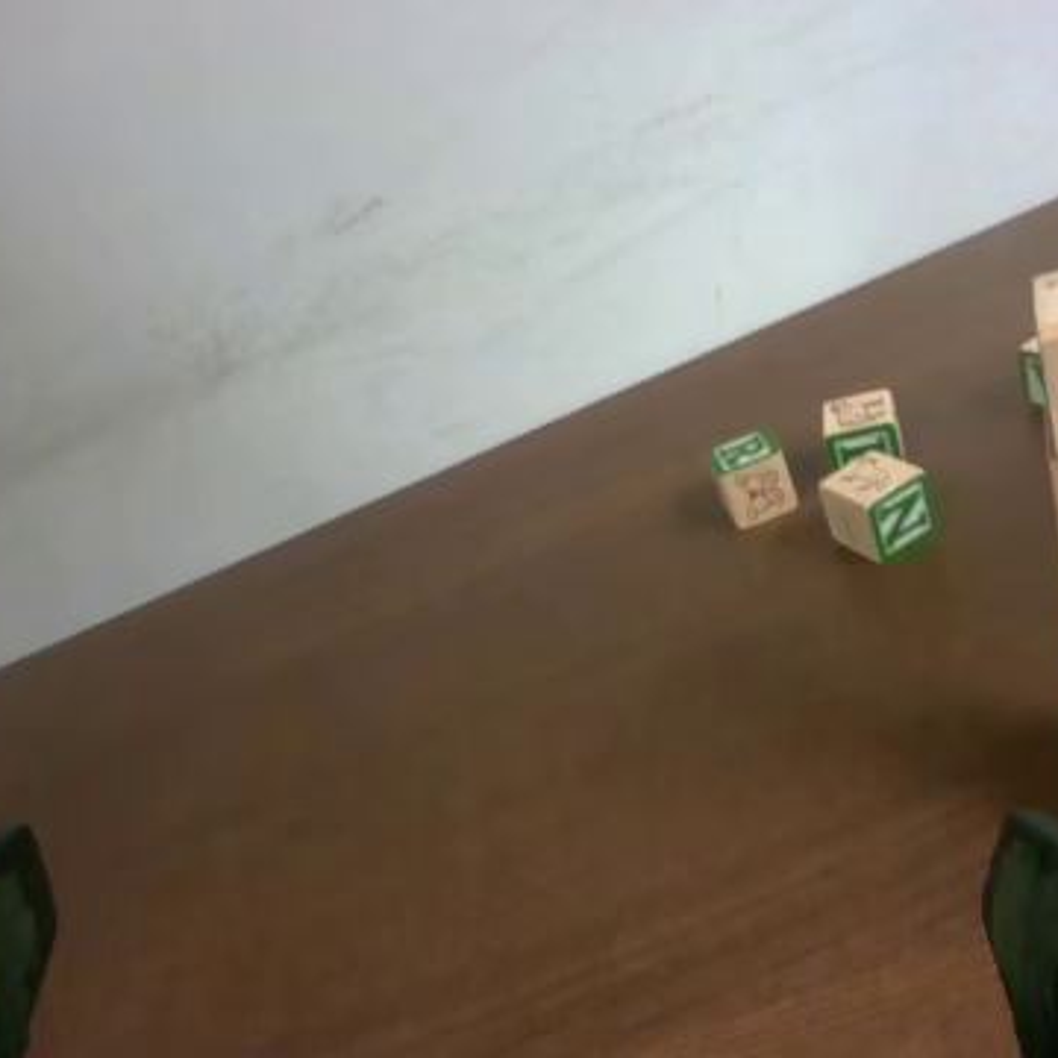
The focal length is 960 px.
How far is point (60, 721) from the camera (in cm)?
56.7
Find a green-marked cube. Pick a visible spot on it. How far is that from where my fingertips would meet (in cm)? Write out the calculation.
Where the fingertips would meet: at (516, 869), depth ≈ 9.5 cm
Green-marked cube: at (859, 415), depth ≈ 42.1 cm
Ahead = object depth - fingertip depth = 42.1 - 9.5 = 32.6 cm
Right of the fingertips ≈ 14.8 cm
Down from the fingertips ≈ -8.5 cm
Straight-line distance = √(ahead² + right² + down²) = √(32.6² + 14.8² + (-8.5)²) = 36.8 cm
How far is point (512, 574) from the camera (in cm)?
49.3
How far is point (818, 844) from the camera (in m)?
0.289
